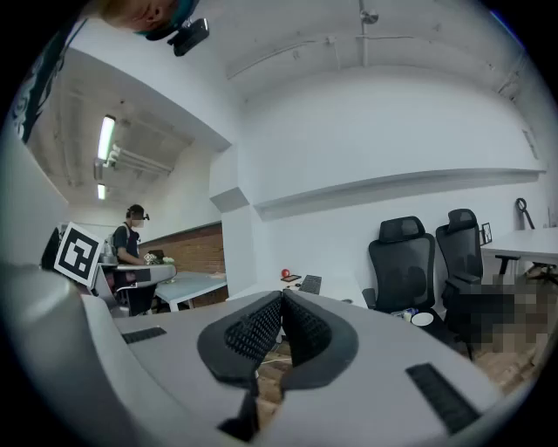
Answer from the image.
**Question:** Please report the distance between the lens and the surface at [213, 173]. I need it in m. Return JSON.
**Answer:** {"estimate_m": 1.36}

**Question:** Along the camera's depth axis, how much farther is the surface at [167, 216] than the surface at [277, 217] in m? Return JSON.
**Answer:** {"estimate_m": 0.85}

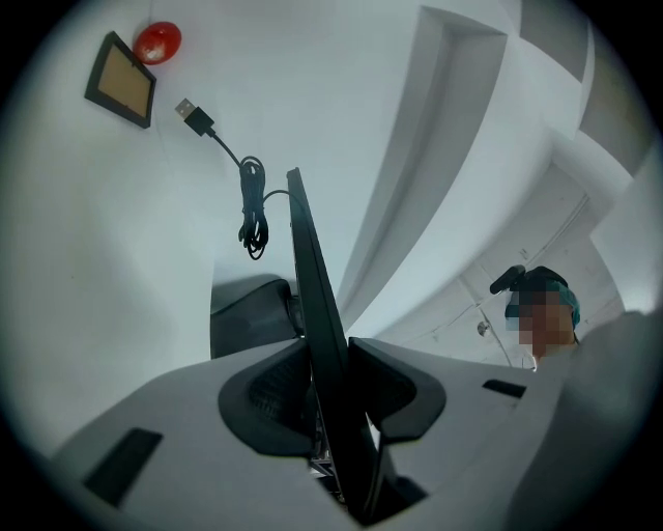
**Question:** Please report the distance between the lens and the surface at [435, 141]. I need it in m. Return JSON.
**Answer:** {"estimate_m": 0.33}

**Question:** Along the camera's depth axis, how much farther is the surface at [357, 250] than the surface at [374, 155] in m? Return JSON.
**Answer:** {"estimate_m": 0.24}

